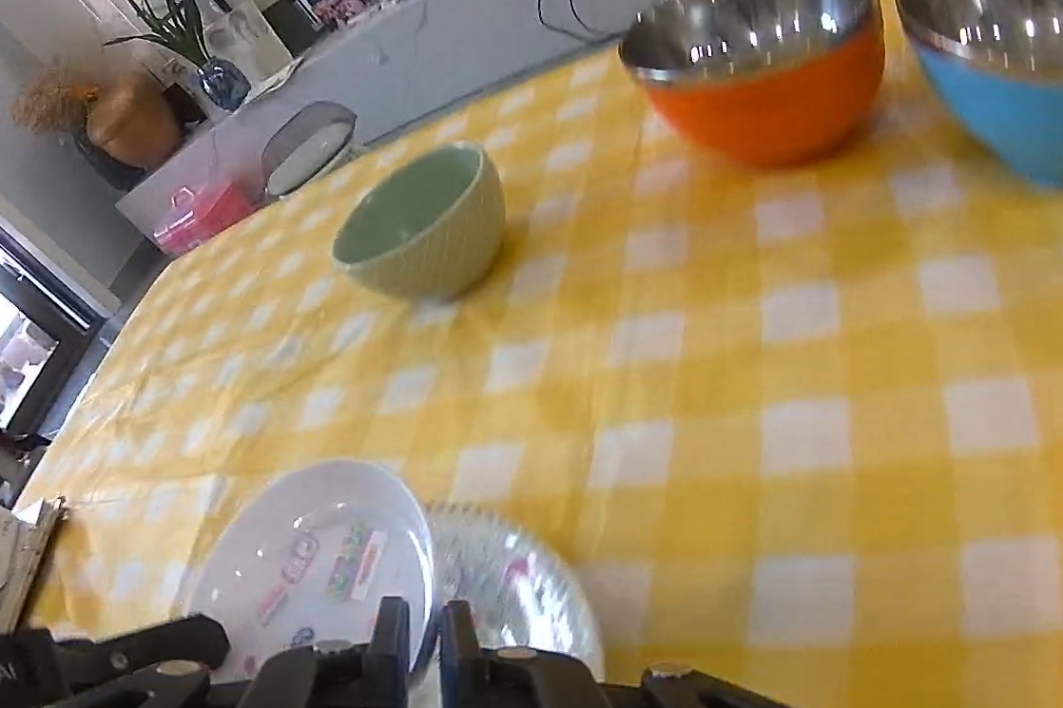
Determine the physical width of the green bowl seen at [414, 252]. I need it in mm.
82 millimeters.
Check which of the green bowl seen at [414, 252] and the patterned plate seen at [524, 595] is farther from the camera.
The green bowl.
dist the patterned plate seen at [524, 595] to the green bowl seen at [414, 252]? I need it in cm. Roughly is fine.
17 centimeters.
